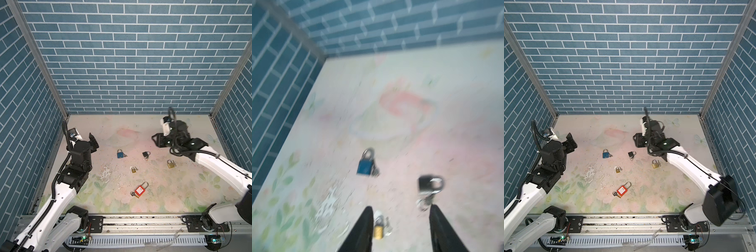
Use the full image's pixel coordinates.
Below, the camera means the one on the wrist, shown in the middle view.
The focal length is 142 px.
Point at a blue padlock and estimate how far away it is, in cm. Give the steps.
Pixel: (365, 167)
Edges: (367, 176), (372, 148)
Span in the image = sqrt((372 - 367)^2 + (176 - 148)^2) = 28 px
True span ≈ 7.0 cm
Depth = focal length * true span / span in the image = 142 * 7.0 / 28 = 35.5 cm
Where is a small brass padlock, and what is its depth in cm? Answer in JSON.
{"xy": [378, 231], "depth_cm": 30.2}
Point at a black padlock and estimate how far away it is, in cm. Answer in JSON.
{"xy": [429, 184], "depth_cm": 29.2}
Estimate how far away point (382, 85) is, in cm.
46.4
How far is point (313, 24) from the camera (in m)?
0.553
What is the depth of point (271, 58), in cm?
54.1
